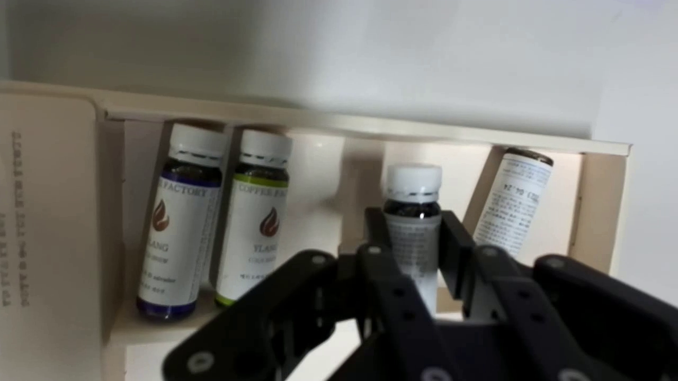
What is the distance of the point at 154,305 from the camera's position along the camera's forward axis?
155 mm

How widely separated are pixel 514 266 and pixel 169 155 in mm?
130

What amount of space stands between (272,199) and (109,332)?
0.269 ft

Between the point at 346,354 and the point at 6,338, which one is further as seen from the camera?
the point at 346,354

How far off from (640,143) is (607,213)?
59 mm

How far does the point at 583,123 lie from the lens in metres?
0.226

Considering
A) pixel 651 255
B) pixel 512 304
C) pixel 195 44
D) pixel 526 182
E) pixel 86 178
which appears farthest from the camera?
pixel 651 255

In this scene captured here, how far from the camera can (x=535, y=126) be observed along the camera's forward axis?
0.218 meters

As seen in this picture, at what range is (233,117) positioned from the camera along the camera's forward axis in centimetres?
15.0

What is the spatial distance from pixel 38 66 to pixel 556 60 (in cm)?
24.7

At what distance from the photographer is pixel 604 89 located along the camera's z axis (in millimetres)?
226

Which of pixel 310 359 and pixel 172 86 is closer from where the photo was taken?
pixel 172 86

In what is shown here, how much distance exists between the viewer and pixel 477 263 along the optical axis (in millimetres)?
124

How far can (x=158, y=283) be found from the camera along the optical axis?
0.154 m

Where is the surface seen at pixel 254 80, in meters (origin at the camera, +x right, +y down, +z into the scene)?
(-0.039, -0.051, 0.176)

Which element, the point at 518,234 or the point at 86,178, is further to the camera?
the point at 518,234

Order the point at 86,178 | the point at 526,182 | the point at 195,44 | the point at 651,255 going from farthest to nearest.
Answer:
the point at 651,255 → the point at 526,182 → the point at 195,44 → the point at 86,178

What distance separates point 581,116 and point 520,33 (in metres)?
0.062

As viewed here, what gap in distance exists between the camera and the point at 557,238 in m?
0.231

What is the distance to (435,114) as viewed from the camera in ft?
0.659

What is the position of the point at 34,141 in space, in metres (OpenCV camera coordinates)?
(-0.104, -0.017, 0.132)

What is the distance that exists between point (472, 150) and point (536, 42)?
69 millimetres

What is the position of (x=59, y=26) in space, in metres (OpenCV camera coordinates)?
(-0.112, -0.066, 0.154)
